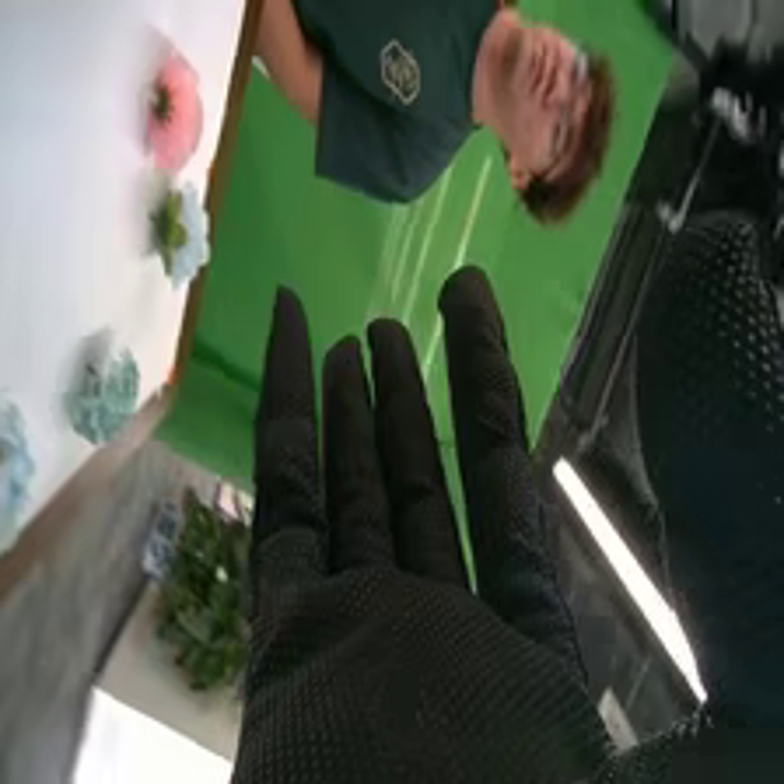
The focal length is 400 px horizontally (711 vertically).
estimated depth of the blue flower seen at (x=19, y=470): 20 cm
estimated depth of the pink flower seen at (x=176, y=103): 27 cm
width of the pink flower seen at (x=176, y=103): 3 cm
